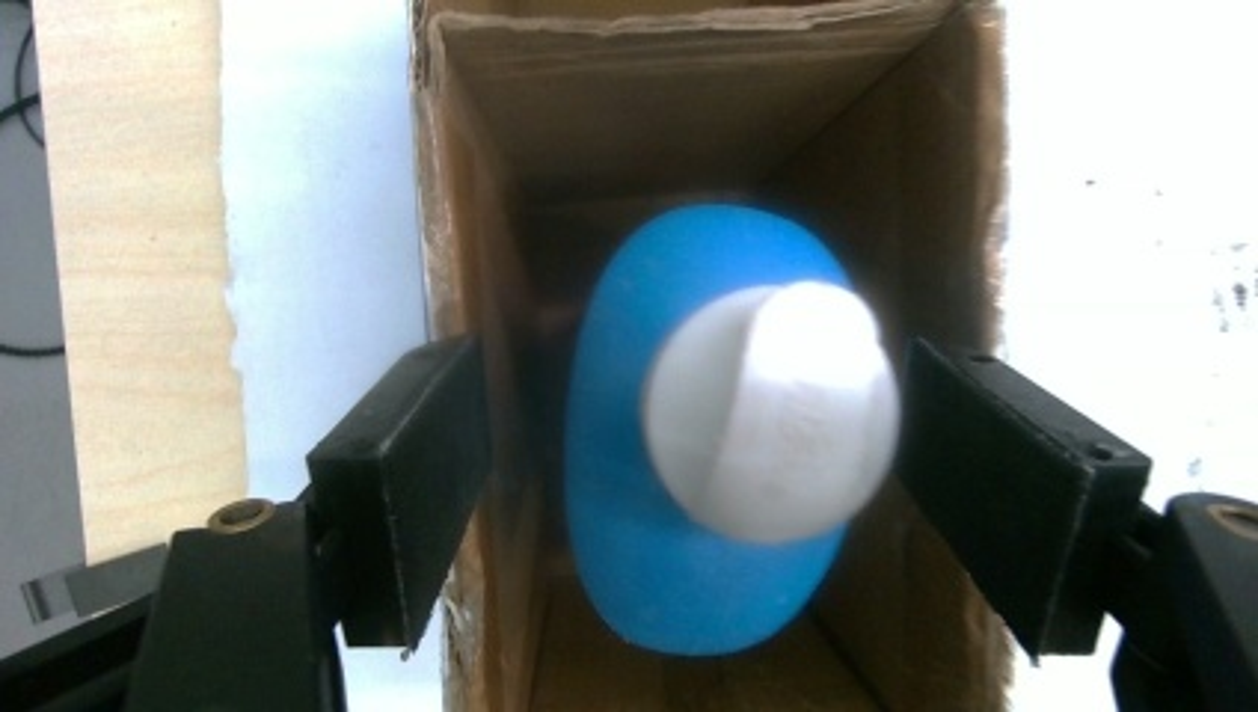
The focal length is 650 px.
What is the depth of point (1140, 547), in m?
0.066
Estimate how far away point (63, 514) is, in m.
0.931
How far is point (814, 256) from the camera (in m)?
0.098
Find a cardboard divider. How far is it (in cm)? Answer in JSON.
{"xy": [811, 111], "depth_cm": 15.4}
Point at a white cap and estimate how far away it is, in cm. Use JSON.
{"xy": [769, 399], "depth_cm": 7.6}
